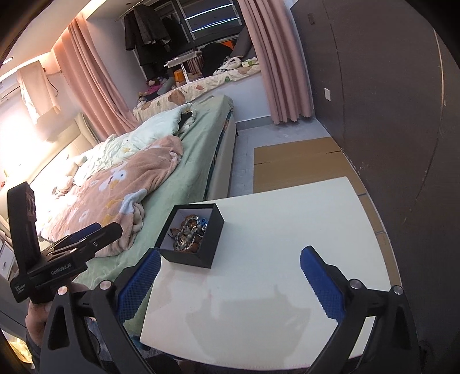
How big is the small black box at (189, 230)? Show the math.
Actual size ≈ 13.1 cm
Opposite edges: (180, 263), (198, 203)
Size in pixels = sqrt((198 - 180)^2 + (263 - 203)^2) = 63 px
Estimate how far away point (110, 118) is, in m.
1.651
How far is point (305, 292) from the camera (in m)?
0.232
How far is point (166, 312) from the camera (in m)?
0.271
